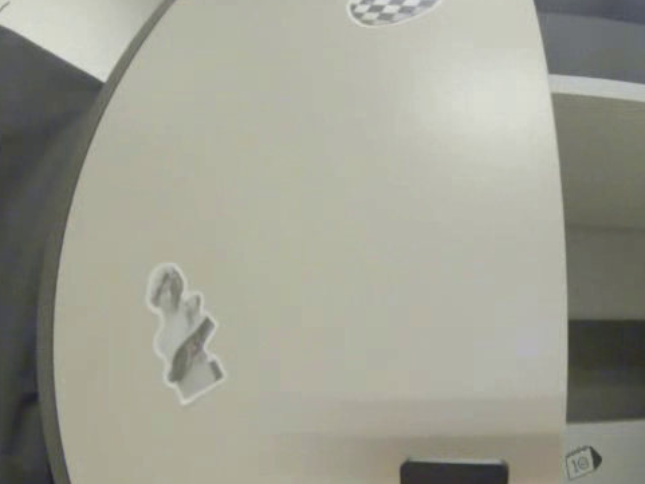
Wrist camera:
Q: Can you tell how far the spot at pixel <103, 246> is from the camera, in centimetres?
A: 20.3 cm
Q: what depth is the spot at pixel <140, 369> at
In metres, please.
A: 0.173 m
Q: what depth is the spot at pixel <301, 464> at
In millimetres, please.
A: 138 mm
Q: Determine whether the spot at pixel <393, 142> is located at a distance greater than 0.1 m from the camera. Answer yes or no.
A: yes
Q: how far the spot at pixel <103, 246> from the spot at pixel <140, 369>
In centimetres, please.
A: 7.4 cm
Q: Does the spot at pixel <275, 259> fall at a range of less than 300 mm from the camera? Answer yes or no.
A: yes
